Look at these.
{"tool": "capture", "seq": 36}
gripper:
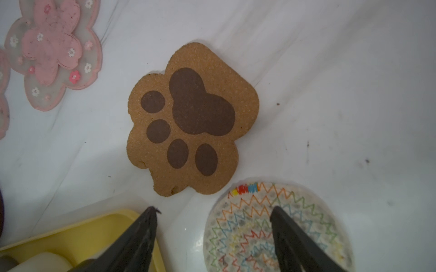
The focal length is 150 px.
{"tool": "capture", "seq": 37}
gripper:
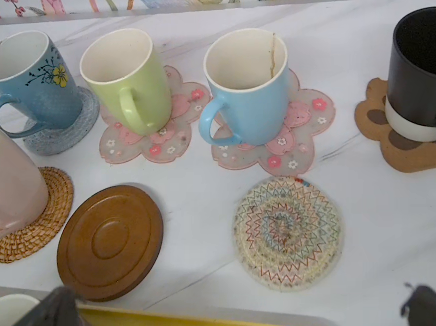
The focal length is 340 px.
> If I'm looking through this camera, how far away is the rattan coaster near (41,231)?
approx. 368 millimeters
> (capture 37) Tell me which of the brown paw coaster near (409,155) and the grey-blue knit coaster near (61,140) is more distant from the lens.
the grey-blue knit coaster
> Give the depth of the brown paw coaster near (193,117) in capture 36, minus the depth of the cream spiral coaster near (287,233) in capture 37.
-188 millimeters
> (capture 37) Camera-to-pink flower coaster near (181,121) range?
approx. 431 millimeters
